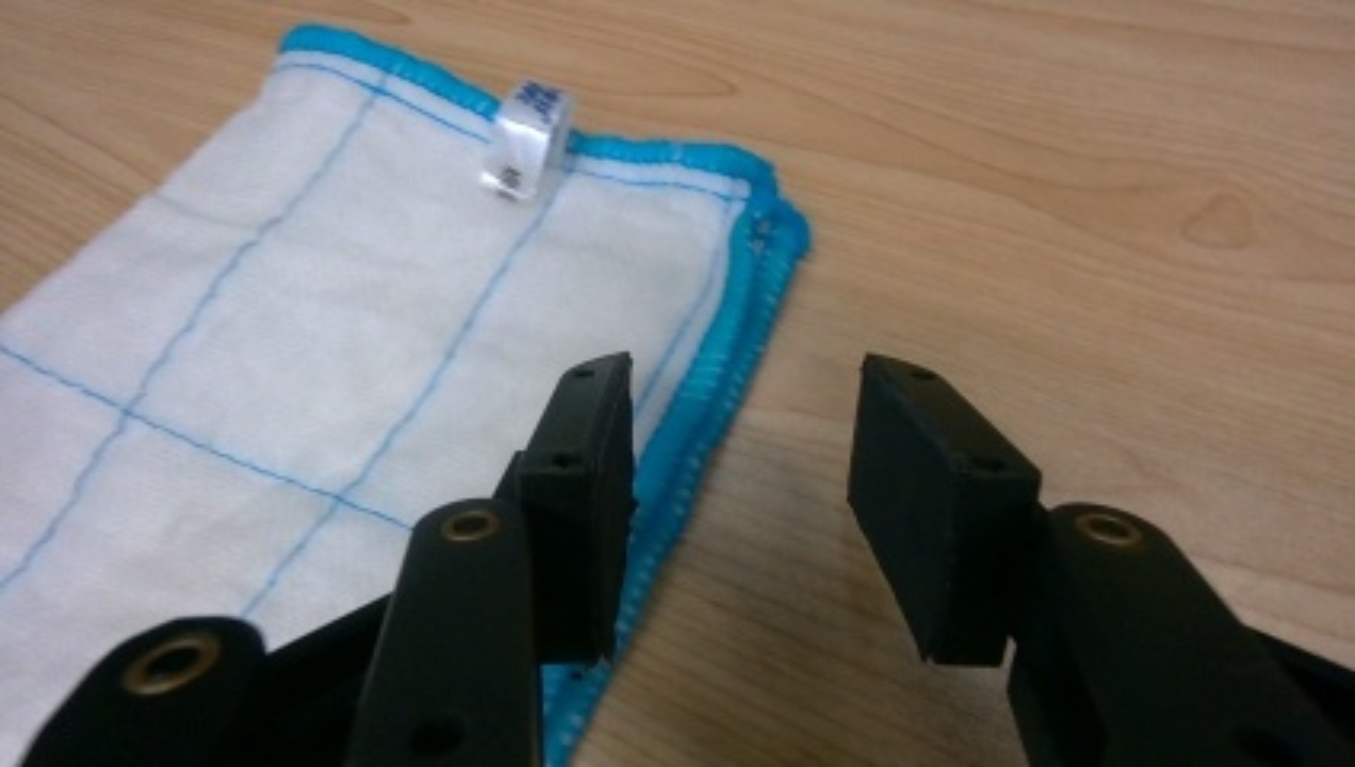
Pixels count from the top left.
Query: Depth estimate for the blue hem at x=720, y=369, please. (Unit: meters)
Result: 0.129 m
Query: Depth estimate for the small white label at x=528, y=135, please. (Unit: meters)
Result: 0.142 m
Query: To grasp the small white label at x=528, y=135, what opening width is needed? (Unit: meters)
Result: 0.015 m
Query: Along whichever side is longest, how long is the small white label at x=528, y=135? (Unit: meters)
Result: 0.025 m
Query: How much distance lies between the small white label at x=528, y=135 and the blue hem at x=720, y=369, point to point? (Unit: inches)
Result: 2.5 in
